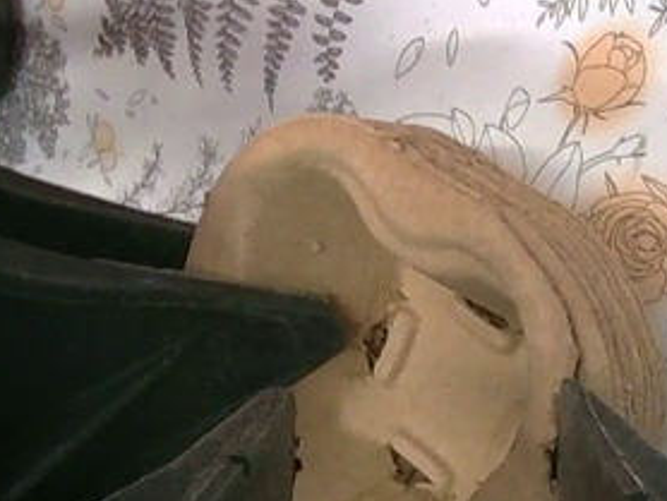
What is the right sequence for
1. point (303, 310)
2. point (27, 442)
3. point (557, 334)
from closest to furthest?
1. point (557, 334)
2. point (27, 442)
3. point (303, 310)

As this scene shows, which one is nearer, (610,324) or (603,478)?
(603,478)

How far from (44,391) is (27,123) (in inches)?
7.90

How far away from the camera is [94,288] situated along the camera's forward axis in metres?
0.173

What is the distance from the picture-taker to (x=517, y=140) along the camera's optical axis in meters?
0.228

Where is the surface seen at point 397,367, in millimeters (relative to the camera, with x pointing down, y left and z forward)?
(27, -15, 219)

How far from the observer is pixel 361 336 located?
221mm

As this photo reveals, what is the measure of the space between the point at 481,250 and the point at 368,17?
11.8 cm

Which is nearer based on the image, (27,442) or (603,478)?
(603,478)

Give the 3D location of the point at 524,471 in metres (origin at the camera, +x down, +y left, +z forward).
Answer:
(0.035, -0.031, 0.148)

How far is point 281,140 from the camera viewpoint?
7.45 inches

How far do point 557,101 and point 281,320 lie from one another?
0.083m

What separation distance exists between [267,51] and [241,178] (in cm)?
9.1

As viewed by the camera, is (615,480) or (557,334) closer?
(615,480)

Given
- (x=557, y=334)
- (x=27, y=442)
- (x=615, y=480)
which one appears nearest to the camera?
(x=615, y=480)

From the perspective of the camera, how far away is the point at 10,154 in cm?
36.7

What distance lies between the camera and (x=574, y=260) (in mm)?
162

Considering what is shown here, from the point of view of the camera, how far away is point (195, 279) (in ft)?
0.630

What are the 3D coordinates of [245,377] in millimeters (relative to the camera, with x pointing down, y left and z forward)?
(27, 18, 202)

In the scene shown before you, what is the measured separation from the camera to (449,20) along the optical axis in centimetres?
23.7

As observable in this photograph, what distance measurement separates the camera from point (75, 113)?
339 mm

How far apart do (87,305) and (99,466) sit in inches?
1.43

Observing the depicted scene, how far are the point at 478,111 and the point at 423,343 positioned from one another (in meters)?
0.061
